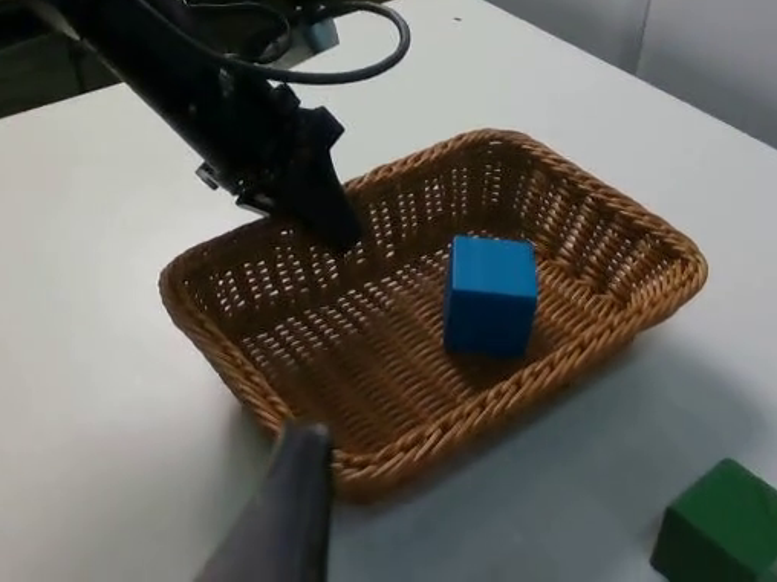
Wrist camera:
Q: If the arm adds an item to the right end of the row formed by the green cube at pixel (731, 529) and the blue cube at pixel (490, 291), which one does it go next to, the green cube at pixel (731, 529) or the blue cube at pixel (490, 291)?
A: the green cube
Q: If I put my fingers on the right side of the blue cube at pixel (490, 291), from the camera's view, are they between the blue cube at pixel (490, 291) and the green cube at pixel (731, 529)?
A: yes
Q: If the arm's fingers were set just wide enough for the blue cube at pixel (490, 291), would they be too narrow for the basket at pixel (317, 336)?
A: yes
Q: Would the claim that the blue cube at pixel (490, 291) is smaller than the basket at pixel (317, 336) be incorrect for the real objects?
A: no
